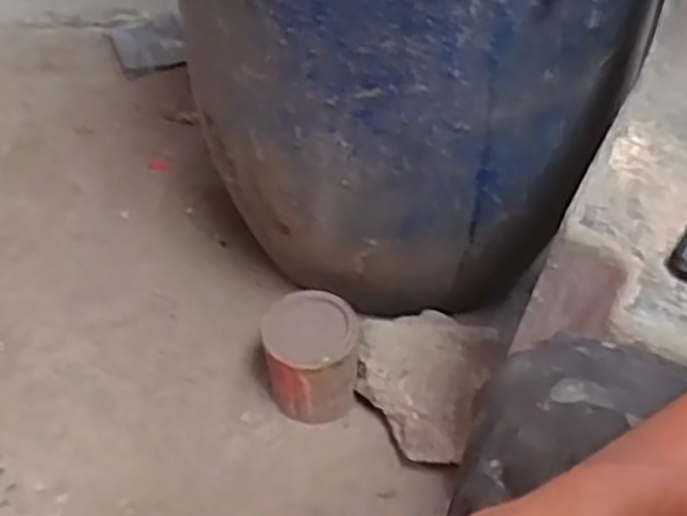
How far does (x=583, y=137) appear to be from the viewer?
817 millimetres

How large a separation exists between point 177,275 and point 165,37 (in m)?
0.505

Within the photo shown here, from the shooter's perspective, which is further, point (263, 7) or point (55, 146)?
point (55, 146)

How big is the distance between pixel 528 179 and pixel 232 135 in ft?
0.956

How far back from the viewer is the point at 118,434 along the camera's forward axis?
91.4 cm

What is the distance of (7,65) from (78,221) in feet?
1.236

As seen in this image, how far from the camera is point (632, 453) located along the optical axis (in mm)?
299

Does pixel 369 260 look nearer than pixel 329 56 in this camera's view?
No

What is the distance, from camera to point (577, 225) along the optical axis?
576mm

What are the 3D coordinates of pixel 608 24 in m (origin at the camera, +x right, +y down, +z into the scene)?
(0.219, -0.194, 0.714)

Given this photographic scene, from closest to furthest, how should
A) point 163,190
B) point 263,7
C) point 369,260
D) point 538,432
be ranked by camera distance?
point 538,432, point 263,7, point 369,260, point 163,190

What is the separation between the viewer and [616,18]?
0.711 meters

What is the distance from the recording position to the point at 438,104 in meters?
0.719

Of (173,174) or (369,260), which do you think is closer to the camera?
(369,260)

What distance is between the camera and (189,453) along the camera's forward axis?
0.900 m

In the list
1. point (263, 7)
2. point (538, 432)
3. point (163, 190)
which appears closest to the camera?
point (538, 432)

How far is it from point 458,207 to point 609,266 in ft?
0.803

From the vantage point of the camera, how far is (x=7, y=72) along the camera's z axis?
133.7 centimetres

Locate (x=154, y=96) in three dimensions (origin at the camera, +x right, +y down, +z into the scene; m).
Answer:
(-0.293, -0.250, 1.293)

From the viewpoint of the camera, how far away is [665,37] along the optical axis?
691 mm

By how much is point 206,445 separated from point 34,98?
2.289 ft

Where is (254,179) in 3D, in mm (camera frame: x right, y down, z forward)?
(-91, -80, 857)

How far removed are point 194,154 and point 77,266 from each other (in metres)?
0.233
